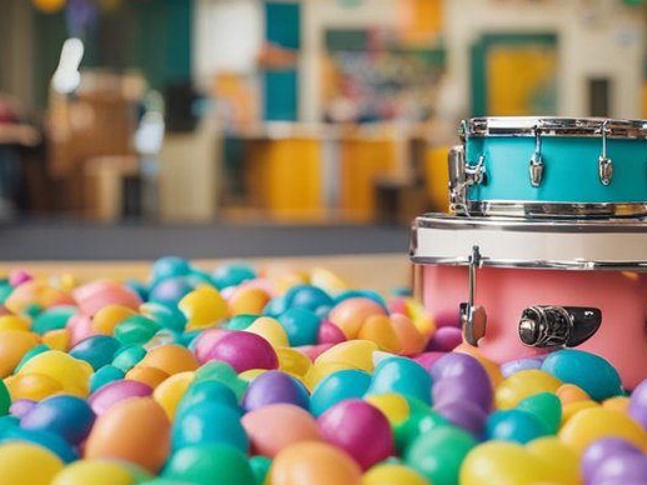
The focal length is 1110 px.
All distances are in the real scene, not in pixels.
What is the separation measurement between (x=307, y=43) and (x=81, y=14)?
88.2 inches

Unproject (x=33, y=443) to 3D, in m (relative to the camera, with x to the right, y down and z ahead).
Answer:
(-0.31, 0.21, 1.25)

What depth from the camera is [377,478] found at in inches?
44.0

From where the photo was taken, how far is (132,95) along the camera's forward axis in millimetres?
10697

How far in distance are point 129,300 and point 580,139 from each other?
1067 millimetres

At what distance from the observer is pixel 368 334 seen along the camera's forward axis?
1.91 meters

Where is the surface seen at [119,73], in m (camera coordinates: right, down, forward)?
(-2.10, -1.77, 11.79)

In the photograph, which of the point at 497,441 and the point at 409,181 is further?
the point at 409,181

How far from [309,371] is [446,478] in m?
0.57

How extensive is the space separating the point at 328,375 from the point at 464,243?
1.26ft

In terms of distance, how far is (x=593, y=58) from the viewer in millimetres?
10980

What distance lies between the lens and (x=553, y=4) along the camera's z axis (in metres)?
11.1

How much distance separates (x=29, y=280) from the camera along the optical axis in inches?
116

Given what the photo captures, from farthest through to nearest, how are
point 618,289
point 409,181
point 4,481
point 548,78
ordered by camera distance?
point 548,78
point 409,181
point 618,289
point 4,481

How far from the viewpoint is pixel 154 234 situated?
766 centimetres

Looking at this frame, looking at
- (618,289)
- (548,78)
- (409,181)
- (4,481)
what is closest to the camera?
(4,481)

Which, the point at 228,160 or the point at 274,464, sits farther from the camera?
the point at 228,160

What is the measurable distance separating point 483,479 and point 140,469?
13.9 inches

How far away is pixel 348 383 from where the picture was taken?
1471mm

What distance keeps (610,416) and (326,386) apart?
0.39 meters

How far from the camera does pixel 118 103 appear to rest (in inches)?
419

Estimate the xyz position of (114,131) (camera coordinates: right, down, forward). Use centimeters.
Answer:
(-195, -105, 1075)

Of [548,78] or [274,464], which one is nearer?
[274,464]
